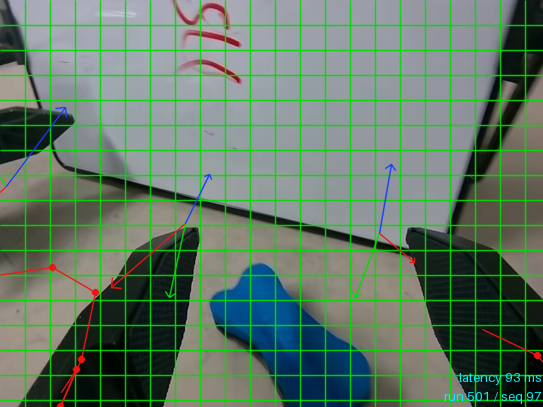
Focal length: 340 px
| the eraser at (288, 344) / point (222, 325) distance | 38 mm |
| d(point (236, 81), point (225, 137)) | 34 mm |
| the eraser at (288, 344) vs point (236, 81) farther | point (236, 81) |
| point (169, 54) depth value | 193 mm |
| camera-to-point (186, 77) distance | 195 mm |
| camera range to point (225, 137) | 202 mm |
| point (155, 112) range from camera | 215 mm |
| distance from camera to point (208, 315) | 173 mm |
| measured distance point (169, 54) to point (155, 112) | 39 mm |
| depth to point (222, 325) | 158 mm |
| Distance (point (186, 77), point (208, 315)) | 135 mm |
